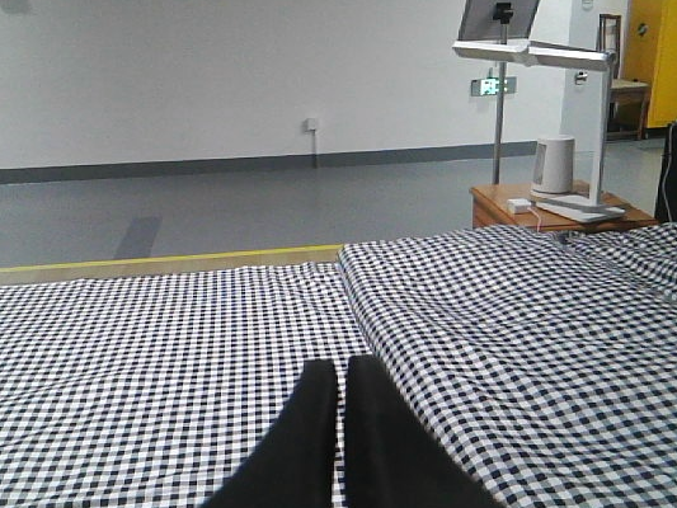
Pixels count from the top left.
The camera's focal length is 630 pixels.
(1) How far is the white wall seen at column 203, row 56 from me, looking through this camera? A rough figure will do.
Solution: approximately 164 in
